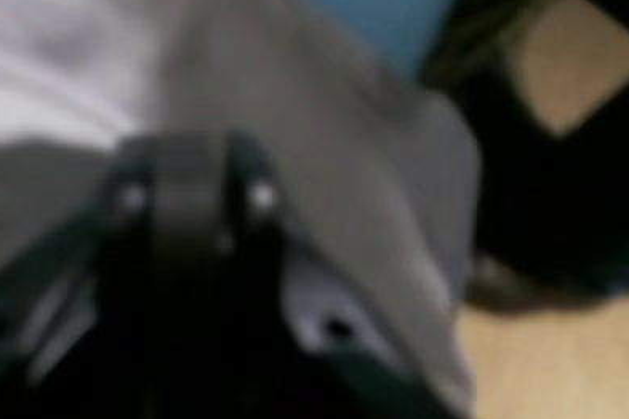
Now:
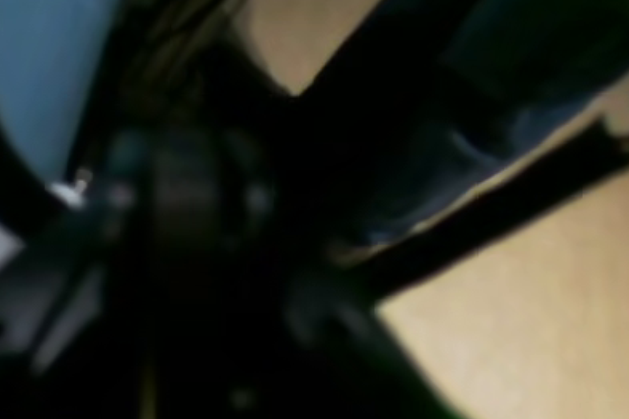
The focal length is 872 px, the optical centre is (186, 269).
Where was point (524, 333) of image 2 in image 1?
out of view
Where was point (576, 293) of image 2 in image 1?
out of view
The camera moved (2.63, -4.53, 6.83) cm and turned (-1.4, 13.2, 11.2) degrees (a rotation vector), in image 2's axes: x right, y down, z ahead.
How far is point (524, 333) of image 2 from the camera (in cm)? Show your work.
Match in image 1: out of view, so can't triangulate
Depth ≈ 142.5 cm
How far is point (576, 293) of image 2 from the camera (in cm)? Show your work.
Match in image 1: out of view, so can't triangulate
Depth ≈ 151.9 cm
